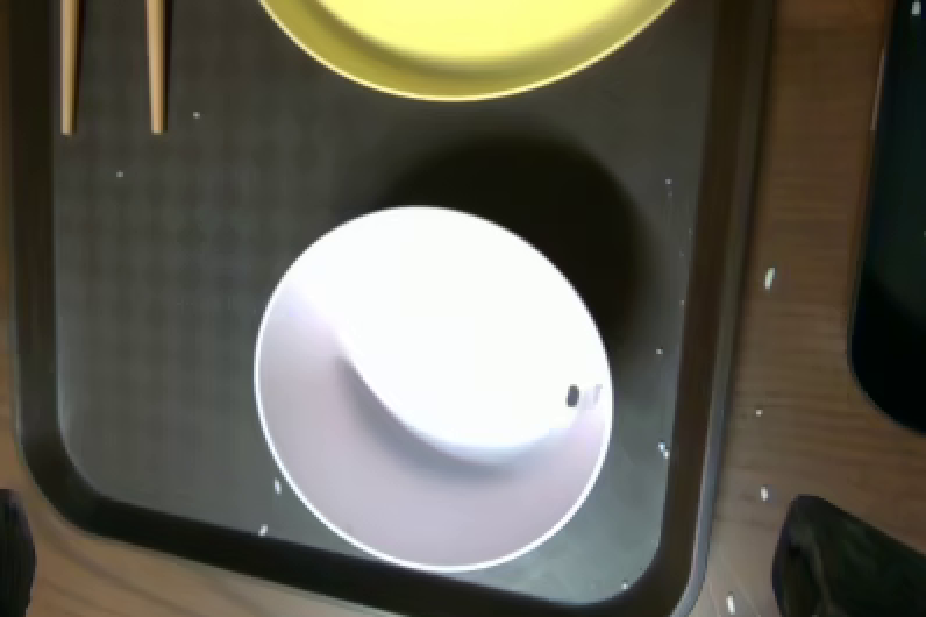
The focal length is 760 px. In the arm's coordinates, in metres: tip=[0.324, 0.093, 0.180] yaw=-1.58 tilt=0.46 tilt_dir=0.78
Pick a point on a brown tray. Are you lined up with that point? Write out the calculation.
Brown tray: at (77, 338)
Going straight down, the gripper lands at: (566, 330)
Offset right in the image ≈ -0.222 m
Offset up in the image ≈ -0.020 m
Image right, in the arm's axes = (cos(yaw), sin(yaw)) = (cos(-1.58), sin(-1.58)) = (-0.009, -1.000)
Image up, in the arm's axes = (-sin(yaw), cos(yaw)) = (1.000, -0.009)
Move = offset right * image right + offset up * image up = -0.222 * (-0.009, -1.000) + (-0.020) * (1.000, -0.009) = (-0.018, 0.222) m
Target = tip + move = (0.324, 0.093) + (-0.018, 0.222) = (0.306, 0.315) m
Distance to move = sqrt((-0.018)^2 + 0.222^2) = 0.223 m
Lined up (within 0.02 m)? 0.223 >= 0.02, so no
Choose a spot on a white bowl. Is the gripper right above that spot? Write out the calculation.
White bowl: at (436, 383)
Going straight down, the gripper lands at: (566, 330)
Offset right in the image ≈ -0.049 m
Offset up in the image ≈ -0.024 m
Image right, in the arm's axes = (cos(yaw), sin(yaw)) = (cos(-1.58), sin(-1.58)) = (-0.009, -1.000)
Image up, in the arm's axes = (-sin(yaw), cos(yaw)) = (1.000, -0.009)
Move = offset right * image right + offset up * image up = -0.049 * (-0.009, -1.000) + (-0.024) * (1.000, -0.009) = (-0.024, 0.049) m
Target = tip + move = (0.324, 0.093) + (-0.024, 0.049) = (0.300, 0.142) m
Distance to move = sqrt((-0.024)^2 + 0.049^2) = 0.055 m
Lined up (within 0.02 m)? 0.055 >= 0.02, so no
